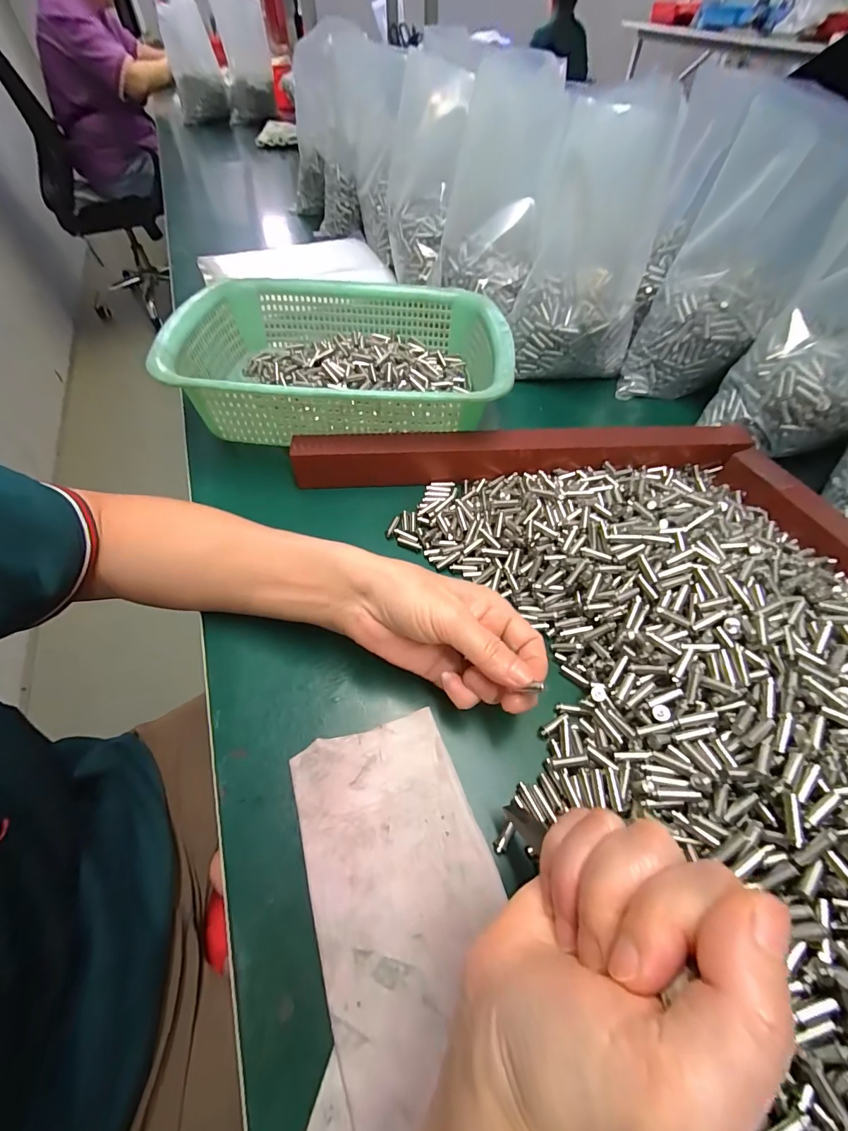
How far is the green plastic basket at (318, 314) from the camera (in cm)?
41.0
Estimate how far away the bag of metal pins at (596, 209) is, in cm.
42.3
